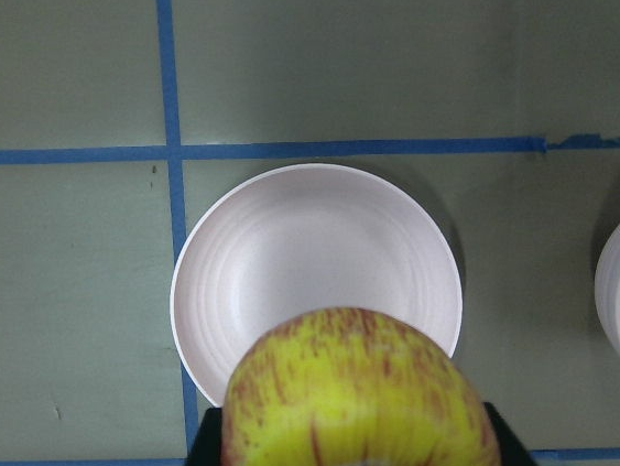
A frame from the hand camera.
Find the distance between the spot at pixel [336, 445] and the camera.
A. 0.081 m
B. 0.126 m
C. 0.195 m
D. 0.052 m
B.
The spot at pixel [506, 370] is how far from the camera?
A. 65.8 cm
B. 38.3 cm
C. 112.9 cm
B.
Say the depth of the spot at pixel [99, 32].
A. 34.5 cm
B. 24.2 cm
A.
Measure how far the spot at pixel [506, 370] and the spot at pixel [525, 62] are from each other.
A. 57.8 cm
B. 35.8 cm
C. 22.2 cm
C.
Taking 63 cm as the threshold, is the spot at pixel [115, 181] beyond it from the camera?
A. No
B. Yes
A.
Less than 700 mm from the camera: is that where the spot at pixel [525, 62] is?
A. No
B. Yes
B.
